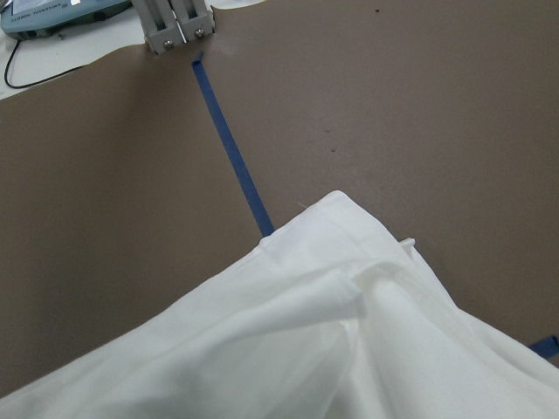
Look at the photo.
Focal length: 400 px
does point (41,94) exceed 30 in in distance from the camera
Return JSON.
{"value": false}

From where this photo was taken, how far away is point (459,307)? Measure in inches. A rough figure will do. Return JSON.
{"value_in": 10}

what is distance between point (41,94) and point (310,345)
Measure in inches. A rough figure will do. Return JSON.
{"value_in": 14}

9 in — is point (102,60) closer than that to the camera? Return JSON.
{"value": false}

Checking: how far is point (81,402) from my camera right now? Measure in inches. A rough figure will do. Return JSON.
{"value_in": 10}

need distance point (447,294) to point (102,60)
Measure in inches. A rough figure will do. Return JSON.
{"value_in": 15}

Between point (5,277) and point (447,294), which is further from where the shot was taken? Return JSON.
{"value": "point (5,277)"}

